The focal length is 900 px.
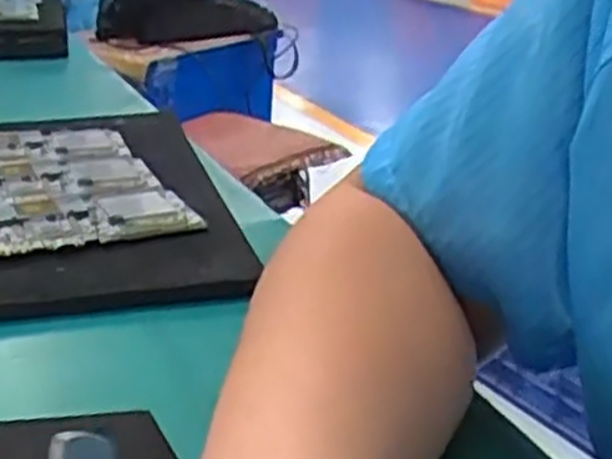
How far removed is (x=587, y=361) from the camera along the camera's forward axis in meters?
0.296

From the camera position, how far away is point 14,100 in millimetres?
991

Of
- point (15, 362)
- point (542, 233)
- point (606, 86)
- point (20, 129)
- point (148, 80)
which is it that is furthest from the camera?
point (148, 80)

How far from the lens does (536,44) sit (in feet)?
0.995

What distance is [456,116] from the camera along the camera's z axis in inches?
12.97

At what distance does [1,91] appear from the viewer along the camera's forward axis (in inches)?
38.30

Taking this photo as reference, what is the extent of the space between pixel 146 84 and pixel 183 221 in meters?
1.005

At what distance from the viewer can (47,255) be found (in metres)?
0.471

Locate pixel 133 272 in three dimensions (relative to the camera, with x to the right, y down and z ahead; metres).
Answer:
(-0.090, 0.022, 0.461)

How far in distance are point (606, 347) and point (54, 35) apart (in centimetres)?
81.6

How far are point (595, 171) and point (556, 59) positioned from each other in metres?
0.044

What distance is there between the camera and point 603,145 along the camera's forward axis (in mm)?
265

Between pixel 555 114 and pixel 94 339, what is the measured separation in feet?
0.815

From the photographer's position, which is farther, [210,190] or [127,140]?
[127,140]

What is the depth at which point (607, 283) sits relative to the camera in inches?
10.84

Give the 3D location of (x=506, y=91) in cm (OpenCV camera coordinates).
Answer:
(6.7, -4.6, 31.4)

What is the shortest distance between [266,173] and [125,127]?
0.582 m

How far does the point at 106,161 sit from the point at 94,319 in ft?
0.647

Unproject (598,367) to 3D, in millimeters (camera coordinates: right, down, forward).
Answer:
(89, 43, 289)

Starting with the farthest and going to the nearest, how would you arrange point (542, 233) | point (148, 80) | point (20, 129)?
point (148, 80)
point (20, 129)
point (542, 233)

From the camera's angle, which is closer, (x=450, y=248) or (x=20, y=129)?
(x=450, y=248)

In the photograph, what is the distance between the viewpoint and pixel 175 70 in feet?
4.980

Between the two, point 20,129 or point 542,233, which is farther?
point 20,129
